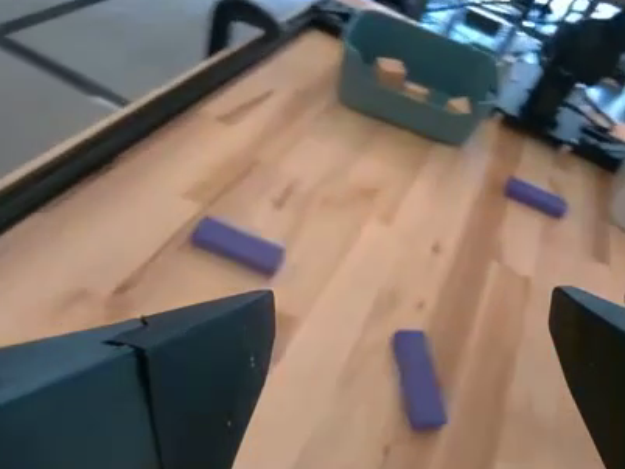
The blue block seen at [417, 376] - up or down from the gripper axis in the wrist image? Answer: down
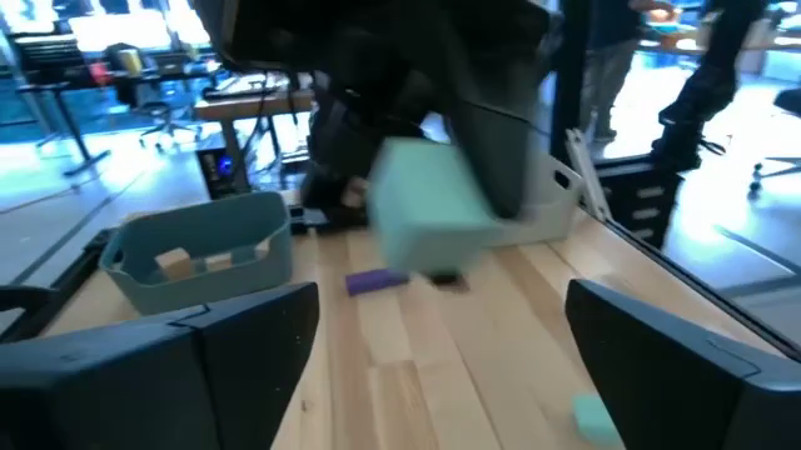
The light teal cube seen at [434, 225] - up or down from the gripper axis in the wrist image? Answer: up
